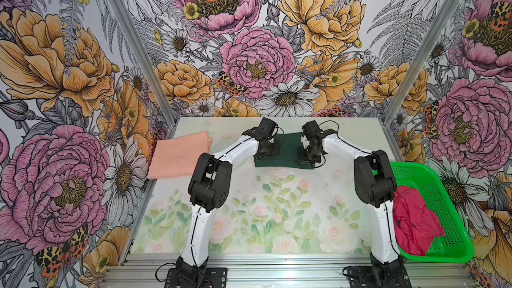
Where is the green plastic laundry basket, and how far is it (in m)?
(456, 245), 0.784 m
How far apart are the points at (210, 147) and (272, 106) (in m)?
0.387
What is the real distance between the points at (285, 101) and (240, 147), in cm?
58.3
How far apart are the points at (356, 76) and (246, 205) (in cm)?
78.1
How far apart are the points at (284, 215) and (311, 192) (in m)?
0.153
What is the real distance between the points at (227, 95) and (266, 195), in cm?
54.5
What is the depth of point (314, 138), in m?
0.797
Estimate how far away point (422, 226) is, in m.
0.803
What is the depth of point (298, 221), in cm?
88.3
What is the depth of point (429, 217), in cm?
85.9
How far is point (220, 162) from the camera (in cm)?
59.9
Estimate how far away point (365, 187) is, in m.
0.588
